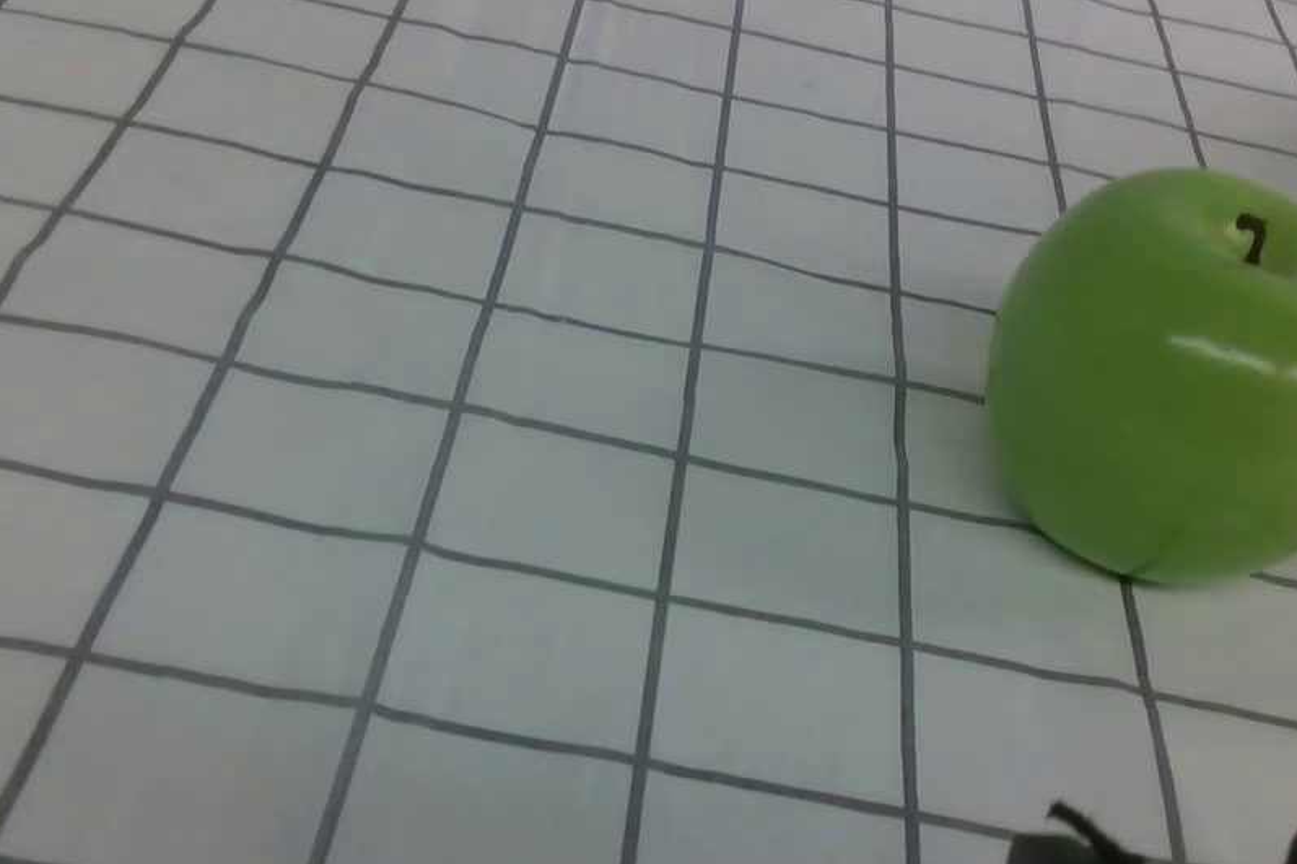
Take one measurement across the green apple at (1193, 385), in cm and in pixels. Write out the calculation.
Real size ≈ 7.7 cm
Edges: (1110, 569), (1280, 195)
Size in the image = sqrt((1280 - 1110)^2 + (569 - 195)^2) = 411 px
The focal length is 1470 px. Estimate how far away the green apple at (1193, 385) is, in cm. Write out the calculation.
Distance from the camera = focal length * real size / size in the image = 1470 * 7.7 / 411 = 27.5 cm
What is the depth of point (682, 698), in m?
0.260
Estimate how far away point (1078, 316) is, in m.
0.271
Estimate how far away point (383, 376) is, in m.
0.303
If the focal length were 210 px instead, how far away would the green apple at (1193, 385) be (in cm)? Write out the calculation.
Distance from the camera = focal length * real size / size in the image = 210 * 7.7 / 411 = 3.9 cm
